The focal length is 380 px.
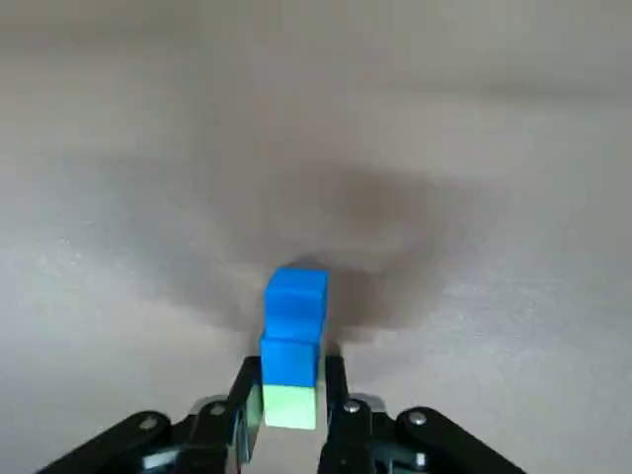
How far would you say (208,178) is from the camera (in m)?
0.140

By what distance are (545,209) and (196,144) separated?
0.123 m

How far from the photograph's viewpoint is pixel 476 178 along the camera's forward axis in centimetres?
12.8

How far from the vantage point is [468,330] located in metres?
0.145

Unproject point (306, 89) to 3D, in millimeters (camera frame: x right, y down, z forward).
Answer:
(-4, -49, 126)

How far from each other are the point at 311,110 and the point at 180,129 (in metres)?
0.048

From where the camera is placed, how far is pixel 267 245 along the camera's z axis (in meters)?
0.145

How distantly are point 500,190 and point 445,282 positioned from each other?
0.124 ft

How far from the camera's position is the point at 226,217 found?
0.144m

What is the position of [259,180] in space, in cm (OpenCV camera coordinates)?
(-2.1, -2.1, 13.8)

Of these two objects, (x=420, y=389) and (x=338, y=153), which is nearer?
(x=338, y=153)

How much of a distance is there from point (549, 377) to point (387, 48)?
135 mm

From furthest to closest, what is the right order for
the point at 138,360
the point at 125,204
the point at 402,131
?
the point at 138,360, the point at 125,204, the point at 402,131

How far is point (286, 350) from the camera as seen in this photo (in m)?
0.129

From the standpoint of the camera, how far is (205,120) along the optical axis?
134 mm

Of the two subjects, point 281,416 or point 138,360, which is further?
point 138,360

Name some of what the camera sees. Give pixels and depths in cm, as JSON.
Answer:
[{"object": "blue cube", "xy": [294, 316], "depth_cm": 12.8}]

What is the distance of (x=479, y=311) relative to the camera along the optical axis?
142 millimetres
